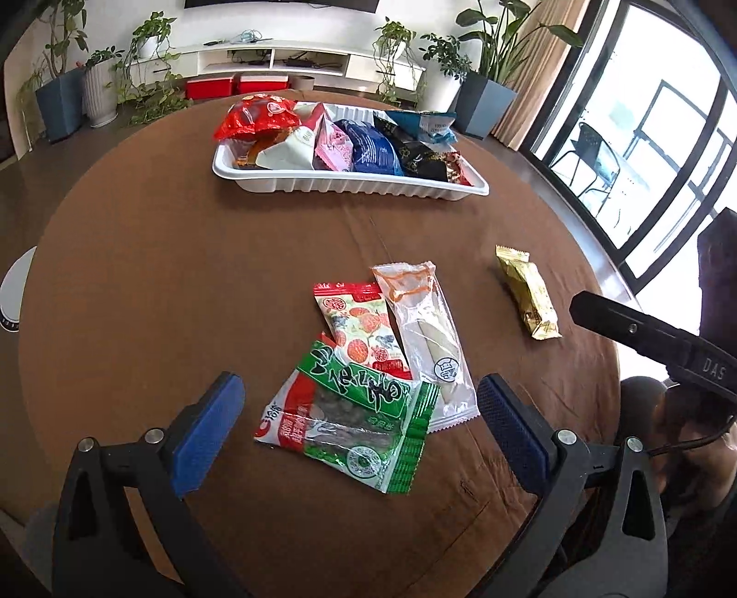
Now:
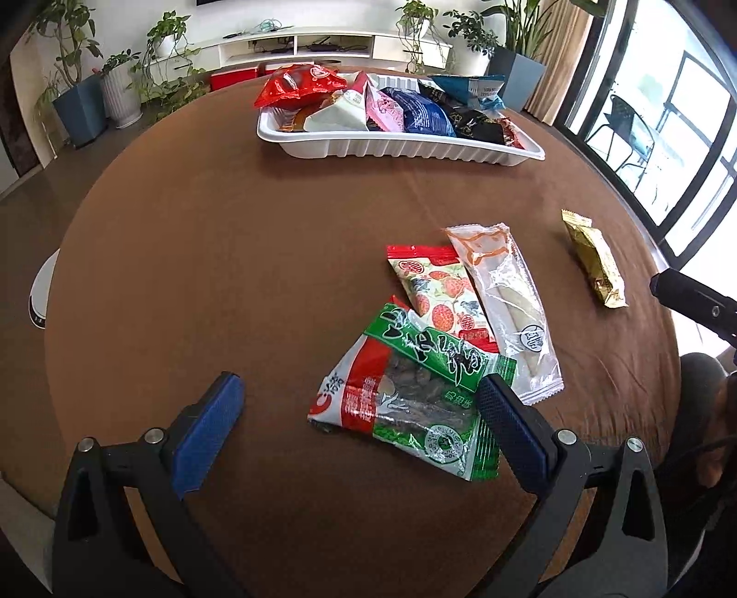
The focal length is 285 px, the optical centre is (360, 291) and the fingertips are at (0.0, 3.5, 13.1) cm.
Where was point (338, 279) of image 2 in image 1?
[277, 313]
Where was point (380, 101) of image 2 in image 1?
[332, 135]
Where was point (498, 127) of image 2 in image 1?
[442, 164]
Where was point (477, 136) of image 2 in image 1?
[422, 172]
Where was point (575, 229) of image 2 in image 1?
[507, 264]
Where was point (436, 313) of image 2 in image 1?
[351, 347]
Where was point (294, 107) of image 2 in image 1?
[251, 138]
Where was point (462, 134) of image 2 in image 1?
[408, 169]
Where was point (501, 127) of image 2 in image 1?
[447, 163]
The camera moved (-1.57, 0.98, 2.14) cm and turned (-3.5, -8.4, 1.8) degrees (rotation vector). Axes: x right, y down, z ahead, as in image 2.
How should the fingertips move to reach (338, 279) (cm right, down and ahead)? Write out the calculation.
Same point in image 1: (277, 313)
Lens distortion: too large to triangulate
Estimated depth ≈ 14.9 cm
Right of the camera = (x − centre x) × depth / focal length = (338 − 360) × 14.9 / 285 = -1.2 cm
Down from the camera = (y − centre y) × depth / focal length = (279 − 291) × 14.9 / 285 = -0.6 cm
From the fingertips = (right, down, depth) − fingertips = (-1.2, -0.6, 14.9) − (0.0, 3.5, 13.1) = (-1.2, -4.1, 1.8) cm
Between the fingers? no
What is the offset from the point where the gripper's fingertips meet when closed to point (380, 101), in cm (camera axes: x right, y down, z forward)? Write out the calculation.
Same point in image 1: (332, 135)
Lens distortion: too large to triangulate
Estimated depth ≈ 22.9 cm
Right of the camera ≈ 1.9 cm
Down from the camera ≈ -18.3 cm
From the fingertips = (right, down, depth) − fingertips = (1.9, -18.3, 22.9) − (0.0, 3.5, 13.1) = (1.9, -21.8, 9.8) cm
Between the fingers? no
